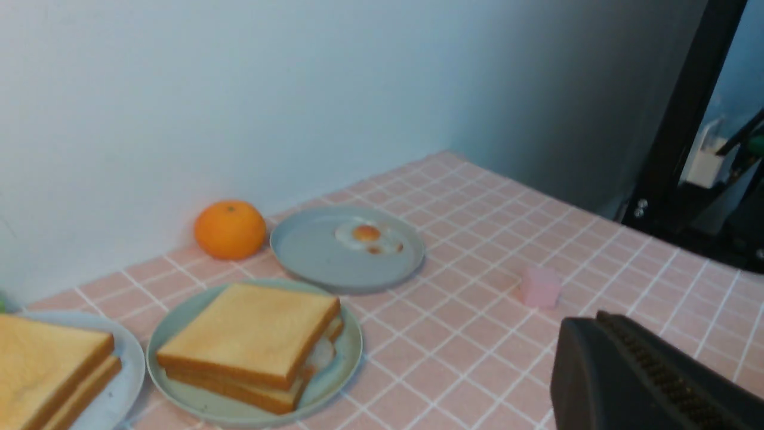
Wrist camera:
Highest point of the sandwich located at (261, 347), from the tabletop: 2.0 in.
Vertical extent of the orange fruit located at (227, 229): 2.2 in.
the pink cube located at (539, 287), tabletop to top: 1.4 in.
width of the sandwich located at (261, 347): 4.9 in.
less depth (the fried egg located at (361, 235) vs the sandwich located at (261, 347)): The sandwich.
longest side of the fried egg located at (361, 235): 3.5 in.
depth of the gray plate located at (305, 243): 26.3 in.
